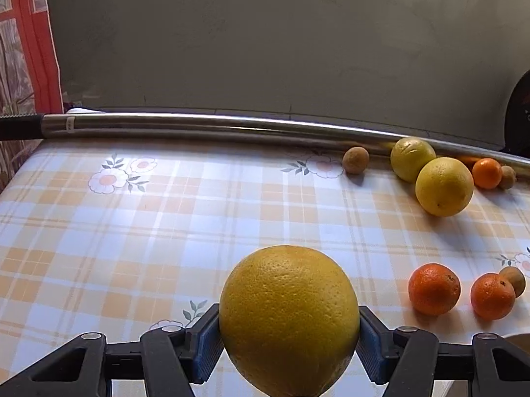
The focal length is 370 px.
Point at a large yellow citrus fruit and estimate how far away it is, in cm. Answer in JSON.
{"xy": [288, 304], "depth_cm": 11.1}
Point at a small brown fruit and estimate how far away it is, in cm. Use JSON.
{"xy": [511, 273], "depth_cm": 26.3}
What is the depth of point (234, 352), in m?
0.117
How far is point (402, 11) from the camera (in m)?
1.122
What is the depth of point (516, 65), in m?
1.230
